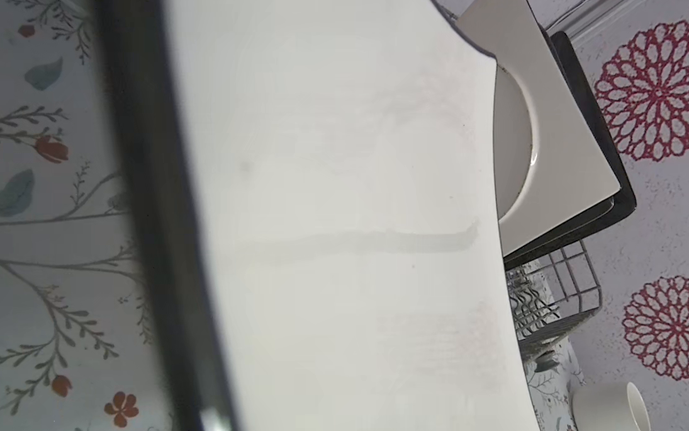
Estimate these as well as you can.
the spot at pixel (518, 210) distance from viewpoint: 15.0 inches
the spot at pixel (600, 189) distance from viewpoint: 12.8 inches
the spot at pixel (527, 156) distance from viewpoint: 14.4 inches
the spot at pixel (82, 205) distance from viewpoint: 11.2 inches
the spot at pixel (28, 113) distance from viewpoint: 11.3 inches
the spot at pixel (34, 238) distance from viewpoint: 10.2 inches
